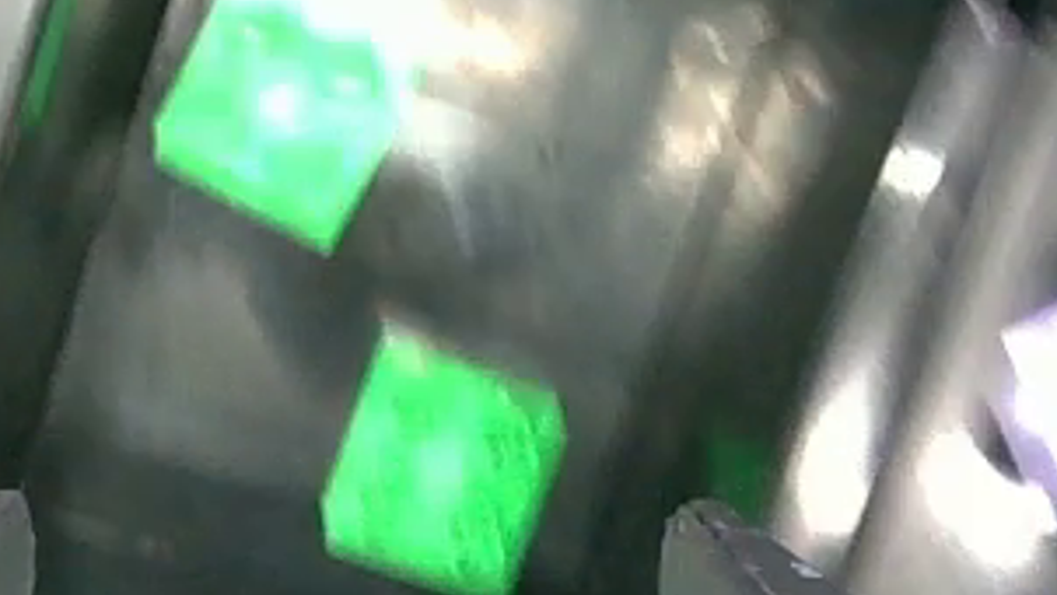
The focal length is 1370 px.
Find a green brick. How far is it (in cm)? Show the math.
Position in the image: (449, 456)
Edge pixels: (347, 437), (541, 509)
Size in the image = √((541 − 347)² + (509 − 437)²) = 207 px
True size ≈ 3.4 cm
Distance from the camera = focal length × true size ÷ size in the image = 1370 × 3.4 ÷ 207 = 22.5 cm
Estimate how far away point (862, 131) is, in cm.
17.5
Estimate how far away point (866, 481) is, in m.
0.161
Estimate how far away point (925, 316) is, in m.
0.160
